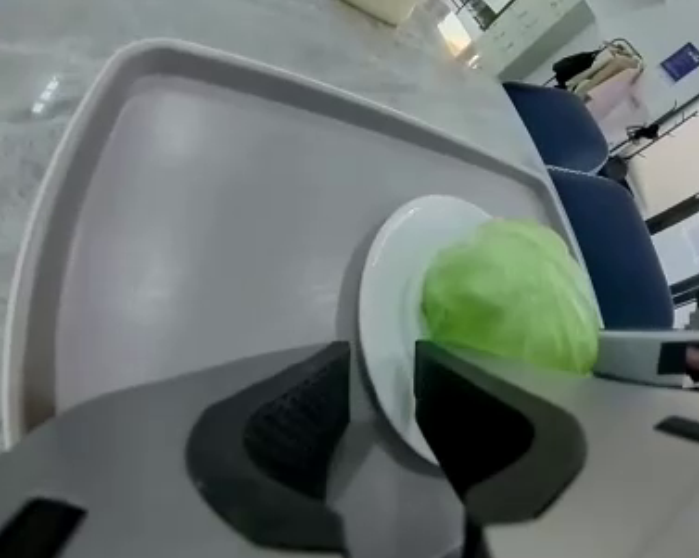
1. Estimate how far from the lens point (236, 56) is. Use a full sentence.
Point (236, 56) lies at roughly 0.117 metres from the camera.
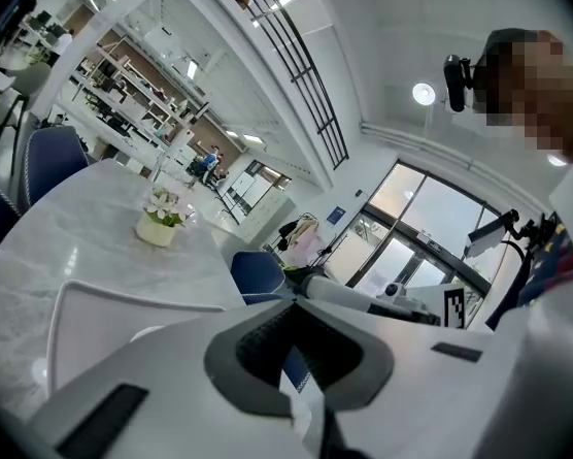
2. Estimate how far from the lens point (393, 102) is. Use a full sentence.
Point (393, 102) lies at roughly 2.747 metres from the camera.
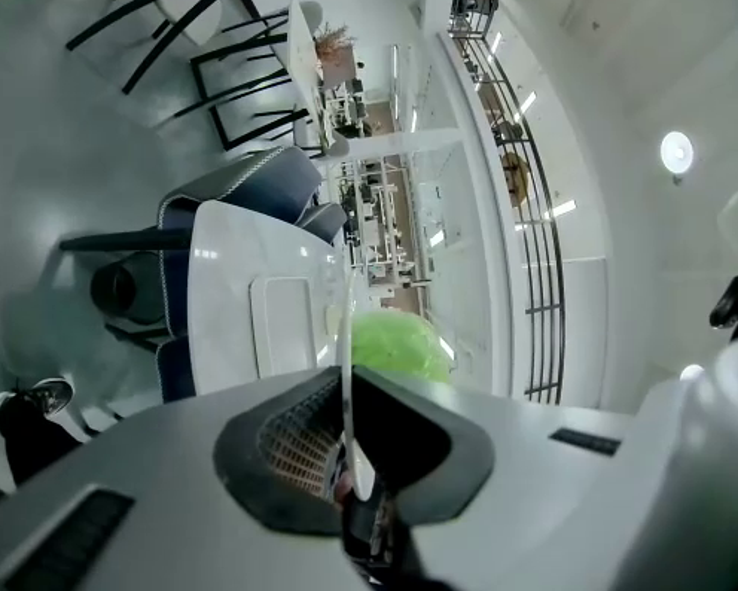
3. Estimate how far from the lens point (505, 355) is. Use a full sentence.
Point (505, 355) lies at roughly 2.934 metres from the camera.
